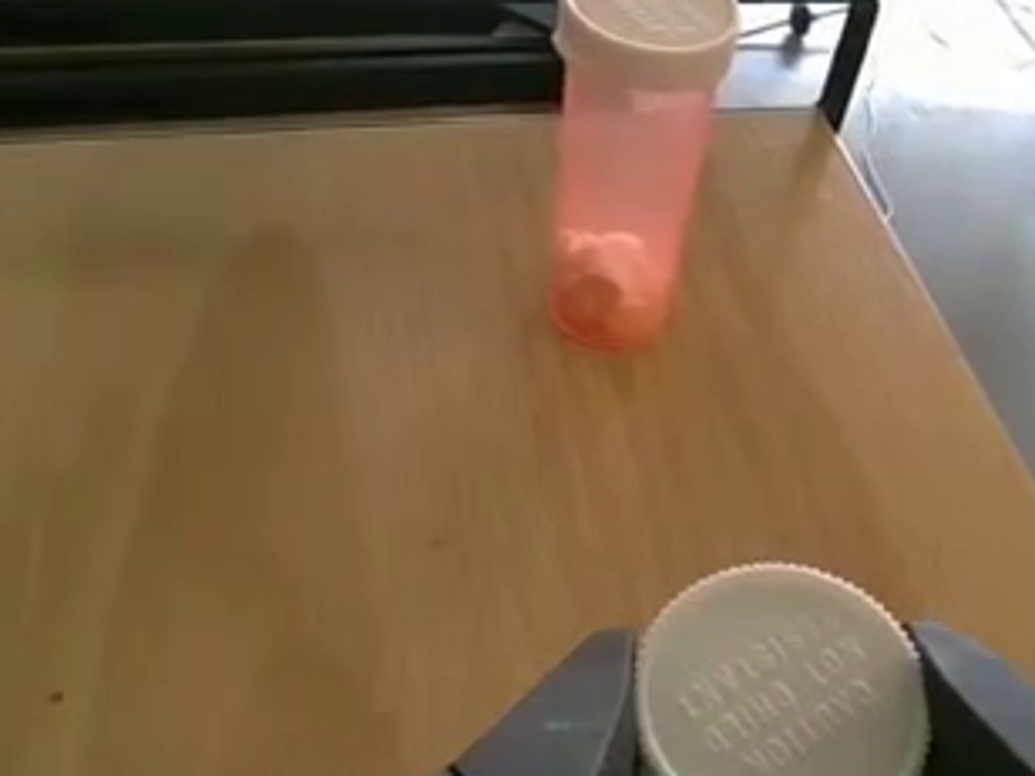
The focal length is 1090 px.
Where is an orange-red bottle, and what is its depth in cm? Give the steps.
Position in the image: (630, 149)
Opposite edges: (559, 149), (707, 153)
Size in pixels = sqrt((707 - 559)**2 + (153 - 149)**2) = 148 px
Physical size ~ 2.4 cm
Depth = focal length * physical size / size in pixels = 1090 * 2.4 / 148 = 17.7 cm
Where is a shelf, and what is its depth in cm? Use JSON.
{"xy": [257, 485], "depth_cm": 17.3}
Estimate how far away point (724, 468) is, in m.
0.19
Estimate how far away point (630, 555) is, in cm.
17.9
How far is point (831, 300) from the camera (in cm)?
21.9
